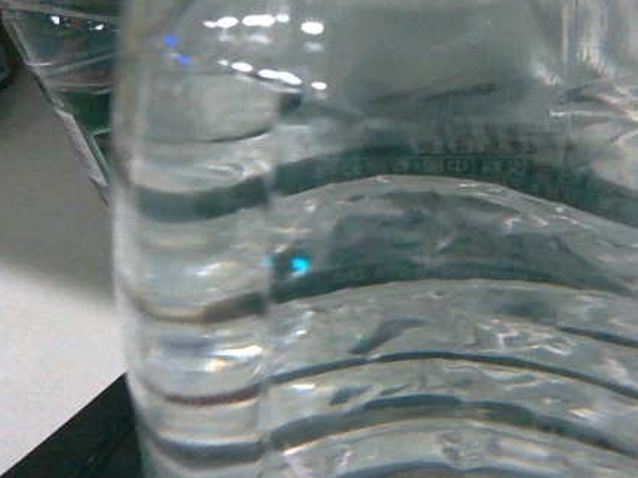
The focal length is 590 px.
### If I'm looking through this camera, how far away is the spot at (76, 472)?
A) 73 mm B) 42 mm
A)

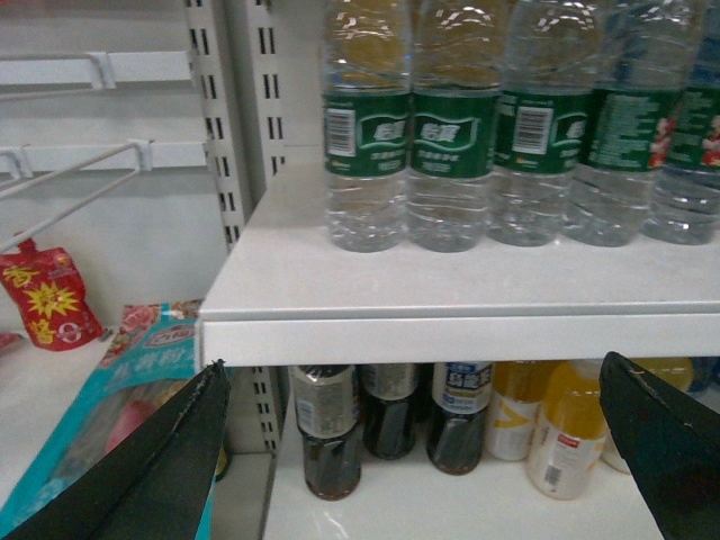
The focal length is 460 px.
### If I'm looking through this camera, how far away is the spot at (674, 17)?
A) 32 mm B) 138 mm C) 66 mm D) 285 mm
D)

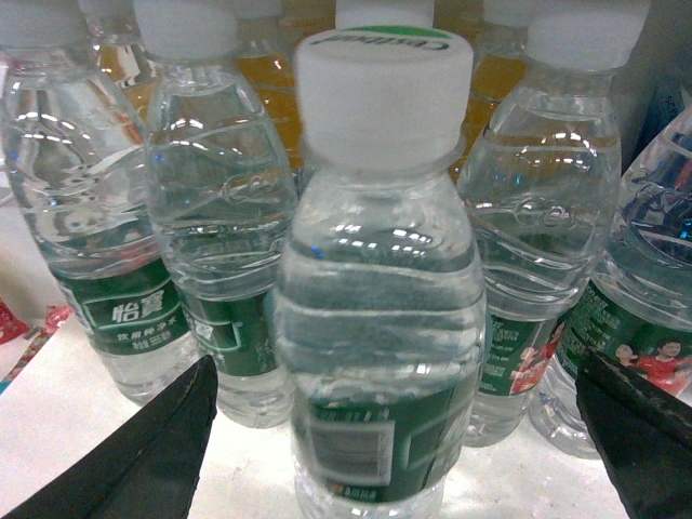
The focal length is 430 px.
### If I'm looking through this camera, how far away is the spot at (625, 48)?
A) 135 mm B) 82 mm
A)

